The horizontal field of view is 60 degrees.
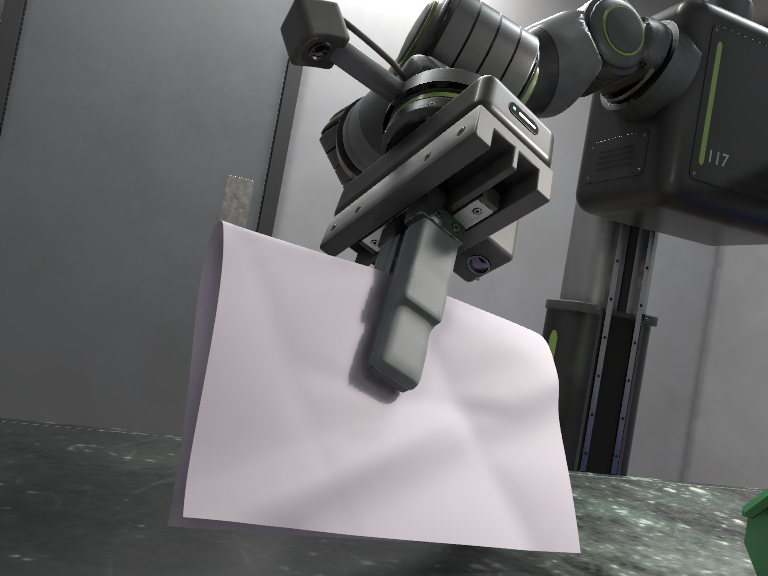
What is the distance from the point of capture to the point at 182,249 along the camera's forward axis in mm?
2400

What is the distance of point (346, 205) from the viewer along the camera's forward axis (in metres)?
0.34

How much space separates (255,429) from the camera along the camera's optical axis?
0.21 m

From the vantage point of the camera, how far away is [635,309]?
1.05 meters

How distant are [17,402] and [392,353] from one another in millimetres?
2359

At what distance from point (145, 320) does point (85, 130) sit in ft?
2.25

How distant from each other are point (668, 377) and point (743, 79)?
268.9 cm

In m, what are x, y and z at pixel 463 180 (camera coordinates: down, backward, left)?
(-0.048, -0.297, -0.036)

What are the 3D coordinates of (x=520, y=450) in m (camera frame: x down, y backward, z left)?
(0.068, -0.279, -0.058)

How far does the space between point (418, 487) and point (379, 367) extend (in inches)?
1.83

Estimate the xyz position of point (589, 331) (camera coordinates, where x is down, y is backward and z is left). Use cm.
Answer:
(6.7, -101.7, -31.6)

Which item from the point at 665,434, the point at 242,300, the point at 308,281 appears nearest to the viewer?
the point at 242,300

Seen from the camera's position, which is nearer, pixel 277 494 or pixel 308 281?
pixel 277 494

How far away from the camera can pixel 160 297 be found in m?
2.38

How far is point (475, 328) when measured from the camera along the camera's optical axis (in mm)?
294

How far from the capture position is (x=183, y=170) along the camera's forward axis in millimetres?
2393

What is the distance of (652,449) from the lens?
3.24 meters

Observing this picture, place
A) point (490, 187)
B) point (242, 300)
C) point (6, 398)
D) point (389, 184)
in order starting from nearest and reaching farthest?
point (242, 300)
point (490, 187)
point (389, 184)
point (6, 398)

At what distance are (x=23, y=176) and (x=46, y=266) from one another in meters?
0.31

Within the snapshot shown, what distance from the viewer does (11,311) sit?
2210mm

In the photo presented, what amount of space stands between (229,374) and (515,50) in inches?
9.84

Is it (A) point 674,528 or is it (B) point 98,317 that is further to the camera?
(B) point 98,317

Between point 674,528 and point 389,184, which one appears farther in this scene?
point 674,528
